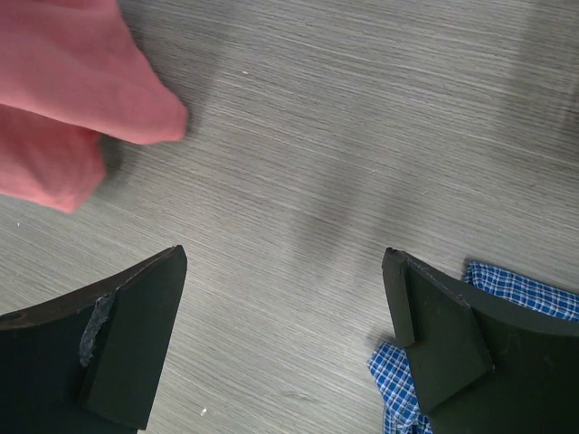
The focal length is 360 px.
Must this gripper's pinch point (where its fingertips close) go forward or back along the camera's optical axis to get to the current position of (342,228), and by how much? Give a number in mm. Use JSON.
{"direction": "forward", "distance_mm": 111}

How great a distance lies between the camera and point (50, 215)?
33.0 centimetres

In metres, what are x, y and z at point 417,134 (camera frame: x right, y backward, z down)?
(0.088, -0.245, -0.057)

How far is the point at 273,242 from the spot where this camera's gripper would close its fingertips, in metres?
0.126

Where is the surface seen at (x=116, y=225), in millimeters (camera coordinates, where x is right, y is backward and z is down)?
(-154, -311, 8)

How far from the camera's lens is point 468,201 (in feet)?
0.781

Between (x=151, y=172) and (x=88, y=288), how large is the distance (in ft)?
0.720

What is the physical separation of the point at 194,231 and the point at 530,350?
261 millimetres

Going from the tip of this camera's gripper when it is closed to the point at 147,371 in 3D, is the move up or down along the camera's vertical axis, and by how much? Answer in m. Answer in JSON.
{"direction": "down", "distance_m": 0.032}

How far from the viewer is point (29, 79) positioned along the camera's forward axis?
181 millimetres

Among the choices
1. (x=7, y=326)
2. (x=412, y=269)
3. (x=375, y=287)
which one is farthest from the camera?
(x=375, y=287)

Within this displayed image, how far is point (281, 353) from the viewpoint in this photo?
0.277 metres

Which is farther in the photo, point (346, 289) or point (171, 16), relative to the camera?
point (171, 16)

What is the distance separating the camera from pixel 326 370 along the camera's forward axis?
0.269 metres

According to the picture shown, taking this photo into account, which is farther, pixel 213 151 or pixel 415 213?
pixel 213 151

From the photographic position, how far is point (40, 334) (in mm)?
65

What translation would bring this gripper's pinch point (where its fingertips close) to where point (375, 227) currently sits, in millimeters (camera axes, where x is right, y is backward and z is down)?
(64, -105, -10)

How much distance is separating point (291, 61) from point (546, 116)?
176 mm

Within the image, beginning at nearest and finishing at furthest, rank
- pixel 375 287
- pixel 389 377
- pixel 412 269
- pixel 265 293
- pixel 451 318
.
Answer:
pixel 451 318 → pixel 412 269 → pixel 389 377 → pixel 375 287 → pixel 265 293

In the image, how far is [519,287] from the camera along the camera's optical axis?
0.222 m

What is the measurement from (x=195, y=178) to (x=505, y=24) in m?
0.244

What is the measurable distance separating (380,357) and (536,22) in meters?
0.239

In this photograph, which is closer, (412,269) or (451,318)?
(451,318)

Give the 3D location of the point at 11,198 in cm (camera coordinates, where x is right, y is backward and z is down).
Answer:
(-27.2, -34.1, -1.8)

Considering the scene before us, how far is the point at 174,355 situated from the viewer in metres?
0.302

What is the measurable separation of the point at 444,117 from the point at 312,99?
0.307 ft

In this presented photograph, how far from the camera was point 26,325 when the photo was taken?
65 millimetres
